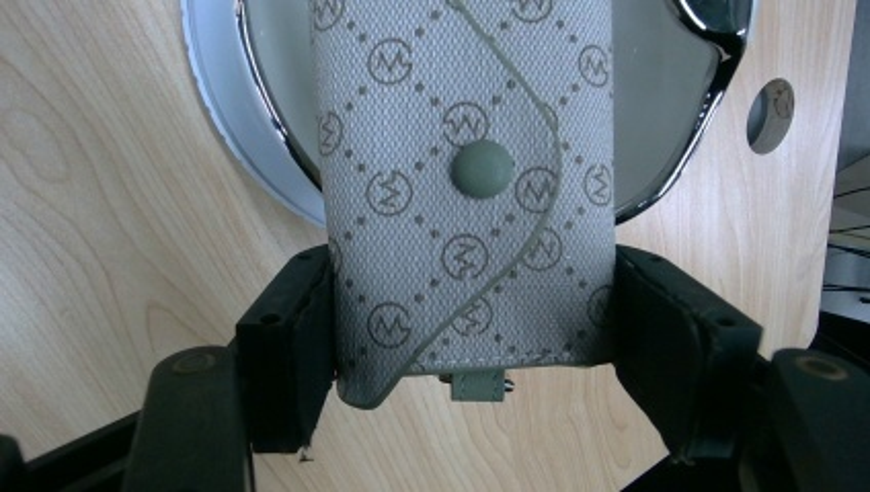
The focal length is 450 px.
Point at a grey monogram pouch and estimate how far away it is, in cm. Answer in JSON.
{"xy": [466, 185], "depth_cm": 7.4}
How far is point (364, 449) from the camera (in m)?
0.235
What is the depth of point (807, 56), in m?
0.297
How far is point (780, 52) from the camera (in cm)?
28.6
